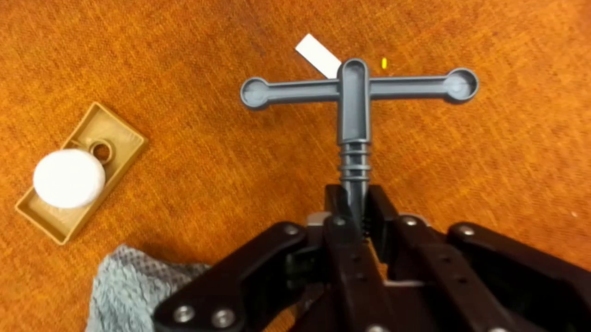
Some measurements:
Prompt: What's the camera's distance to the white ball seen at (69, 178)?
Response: Somewhere near 18.8 cm.

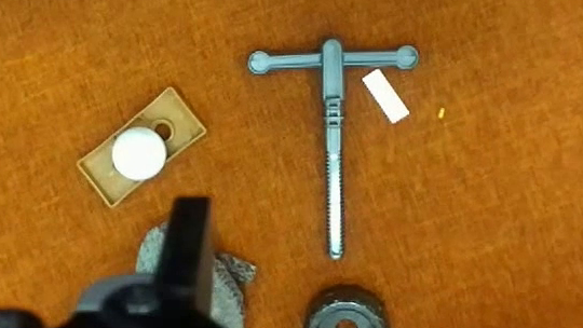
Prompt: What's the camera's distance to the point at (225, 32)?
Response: Somewhere near 54.1 cm.

